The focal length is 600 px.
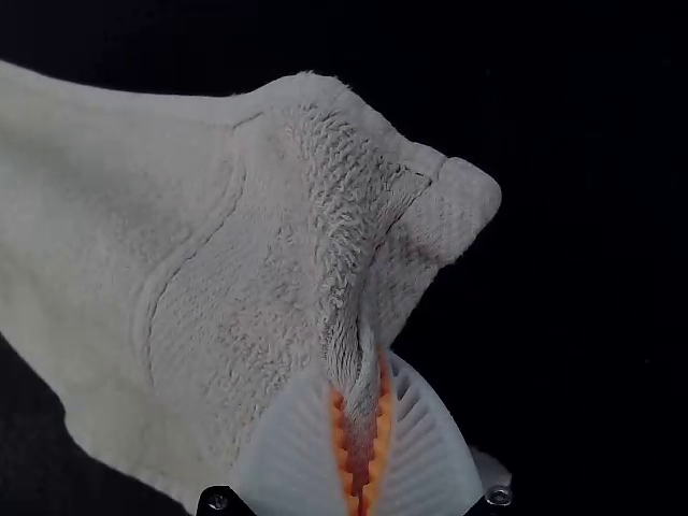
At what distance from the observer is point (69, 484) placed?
264 millimetres
